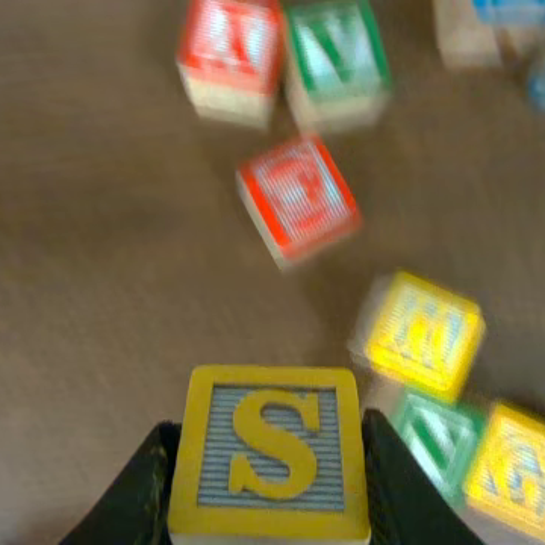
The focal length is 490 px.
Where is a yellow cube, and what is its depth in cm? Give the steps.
Pixel: (429, 324)
Opposite edges: (378, 315), (473, 358)
Size in the image = sqrt((473 - 378)^2 + (358 - 315)^2) = 104 px
Real size ≈ 3.4 cm
Distance from the camera = focal length * real size / size in the image = 490 * 3.4 / 104 = 16.0 cm
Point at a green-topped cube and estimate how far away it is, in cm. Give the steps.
Pixel: (338, 82)
Opposite edges: (290, 71), (385, 60)
Size in the image = sqrt((385 - 290)^2 + (71 - 60)^2) = 96 px
Real size ≈ 3.3 cm
Distance from the camera = focal length * real size / size in the image = 490 * 3.3 / 96 = 16.8 cm
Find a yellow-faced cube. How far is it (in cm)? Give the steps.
Pixel: (270, 471)
Opposite edges: (177, 454), (362, 454)
Size in the image = 362 - 177 = 185 px
Real size ≈ 3.0 cm
Distance from the camera = focal length * real size / size in the image = 490 * 3.0 / 185 = 7.9 cm
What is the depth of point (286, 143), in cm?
19.6
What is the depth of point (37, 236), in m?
0.192
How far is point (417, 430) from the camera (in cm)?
15.6
